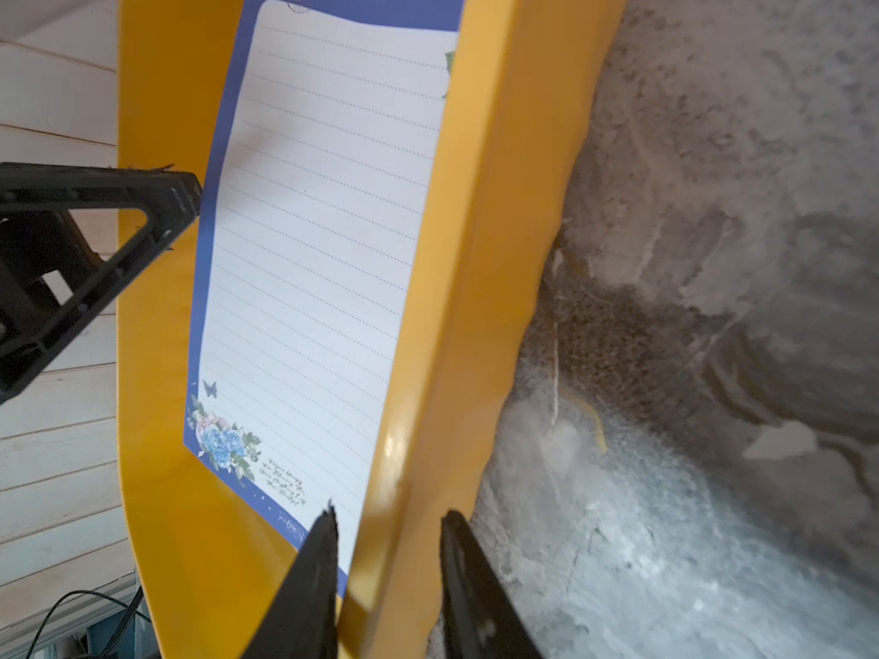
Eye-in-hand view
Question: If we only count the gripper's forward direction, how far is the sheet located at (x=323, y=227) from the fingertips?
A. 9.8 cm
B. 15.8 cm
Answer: A. 9.8 cm

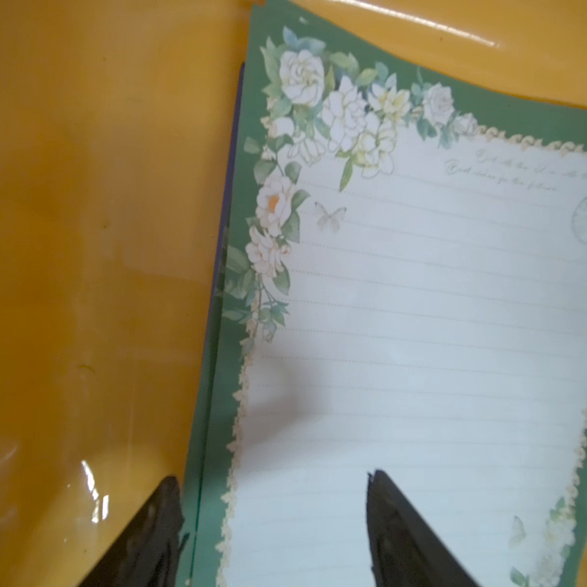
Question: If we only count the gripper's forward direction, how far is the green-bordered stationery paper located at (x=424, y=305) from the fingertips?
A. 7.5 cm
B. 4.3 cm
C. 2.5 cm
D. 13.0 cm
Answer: B. 4.3 cm

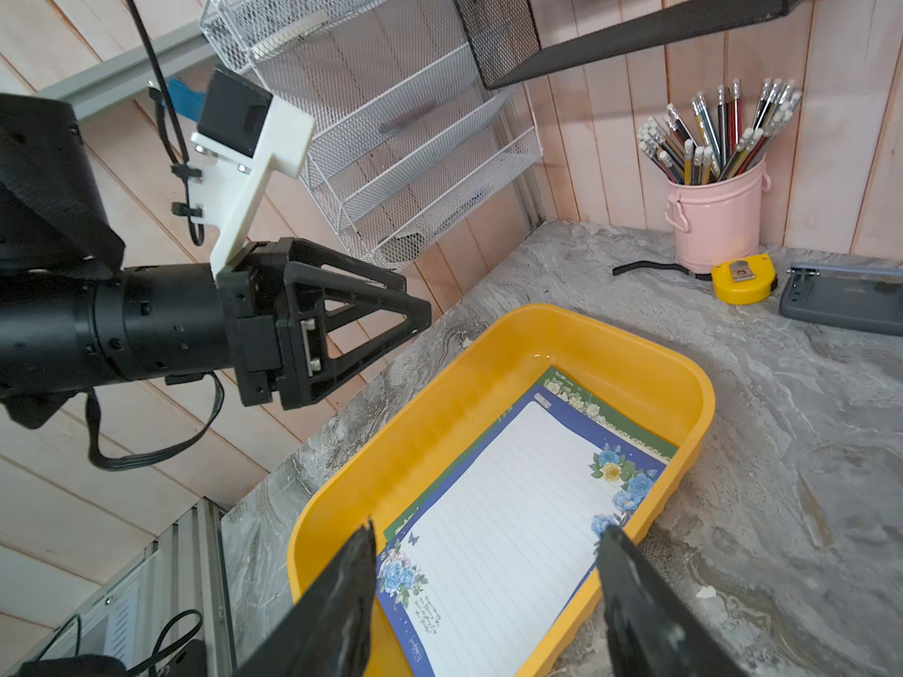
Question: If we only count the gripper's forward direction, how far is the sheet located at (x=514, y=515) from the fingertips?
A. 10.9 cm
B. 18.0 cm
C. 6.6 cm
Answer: B. 18.0 cm

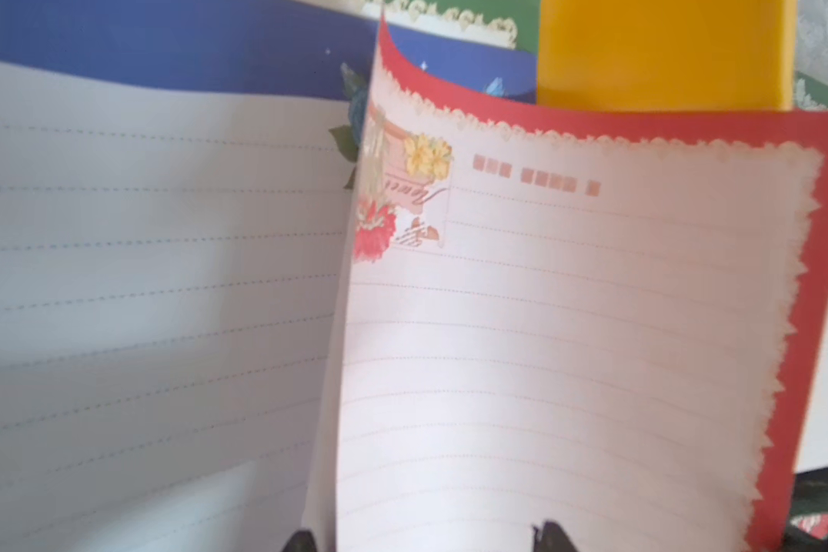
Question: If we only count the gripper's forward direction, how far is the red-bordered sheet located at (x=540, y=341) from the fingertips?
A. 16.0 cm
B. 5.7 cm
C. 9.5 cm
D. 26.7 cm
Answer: B. 5.7 cm

